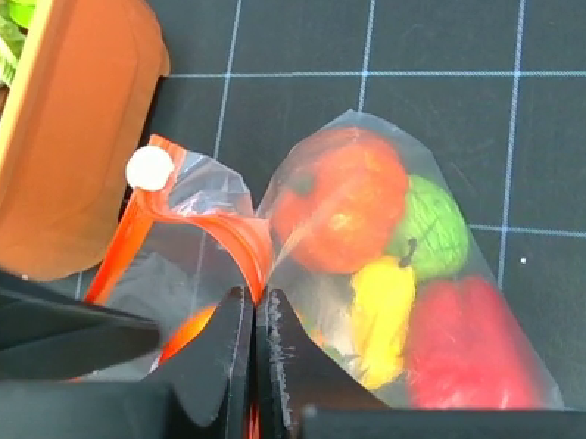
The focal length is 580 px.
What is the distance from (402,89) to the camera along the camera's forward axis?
0.42m

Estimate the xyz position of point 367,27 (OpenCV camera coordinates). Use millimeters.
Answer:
(55, -144, 438)

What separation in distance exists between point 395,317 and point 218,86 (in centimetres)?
23.8

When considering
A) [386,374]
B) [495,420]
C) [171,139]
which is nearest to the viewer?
[495,420]

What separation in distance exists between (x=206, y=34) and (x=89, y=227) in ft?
0.62

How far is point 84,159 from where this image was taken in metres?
0.37

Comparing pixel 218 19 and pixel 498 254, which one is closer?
pixel 498 254

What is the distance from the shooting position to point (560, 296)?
1.207ft

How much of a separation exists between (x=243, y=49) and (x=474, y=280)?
0.25m

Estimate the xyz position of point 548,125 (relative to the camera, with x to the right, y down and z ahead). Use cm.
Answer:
(16.9, -6.2, 39.0)

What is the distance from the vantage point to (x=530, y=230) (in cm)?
38.0

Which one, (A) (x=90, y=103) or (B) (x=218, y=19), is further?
(B) (x=218, y=19)

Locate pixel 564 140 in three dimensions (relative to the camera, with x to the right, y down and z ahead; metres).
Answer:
(0.177, -0.051, 0.385)

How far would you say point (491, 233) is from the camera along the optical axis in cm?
38.6

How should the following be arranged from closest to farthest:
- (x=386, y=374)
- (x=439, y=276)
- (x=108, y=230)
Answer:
(x=386, y=374) → (x=439, y=276) → (x=108, y=230)

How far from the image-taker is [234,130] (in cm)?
45.1

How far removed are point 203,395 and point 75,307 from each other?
0.14 m

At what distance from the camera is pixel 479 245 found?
387 millimetres

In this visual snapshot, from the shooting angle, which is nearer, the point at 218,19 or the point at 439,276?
the point at 439,276

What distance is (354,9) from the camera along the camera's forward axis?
0.44 meters

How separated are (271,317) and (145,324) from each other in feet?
0.40

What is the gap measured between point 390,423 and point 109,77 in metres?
0.39

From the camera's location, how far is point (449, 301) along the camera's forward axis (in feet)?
1.18
